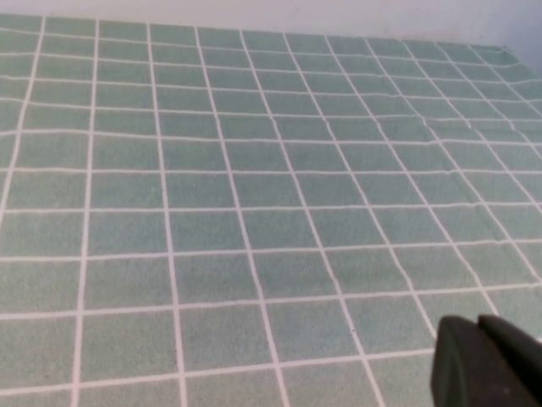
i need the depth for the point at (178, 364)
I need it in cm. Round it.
About 28 cm.
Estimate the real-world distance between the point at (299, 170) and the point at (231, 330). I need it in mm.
About 159 mm.
